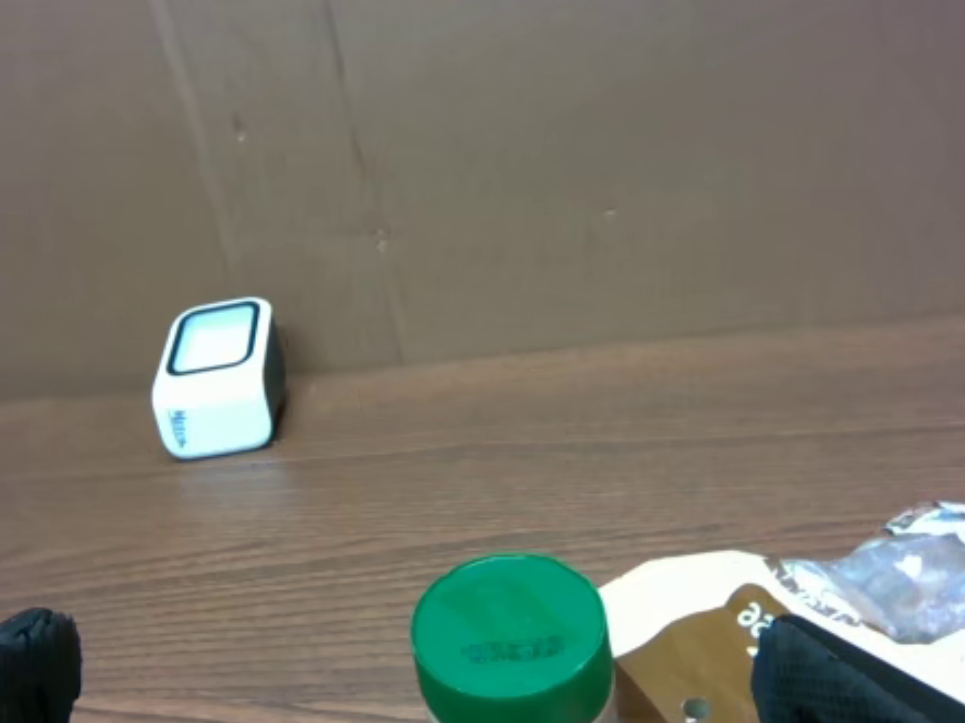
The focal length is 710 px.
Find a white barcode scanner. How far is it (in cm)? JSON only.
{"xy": [219, 376], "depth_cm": 54.3}
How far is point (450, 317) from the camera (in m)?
0.63
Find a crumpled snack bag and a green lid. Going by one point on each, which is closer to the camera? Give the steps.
Crumpled snack bag: at (950, 621), depth ≈ 25.4 cm
Green lid: at (514, 667), depth ≈ 21.6 cm
Comparison: 21.6 < 25.4
Closer: green lid
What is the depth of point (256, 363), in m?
0.55
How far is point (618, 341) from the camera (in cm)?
60.8
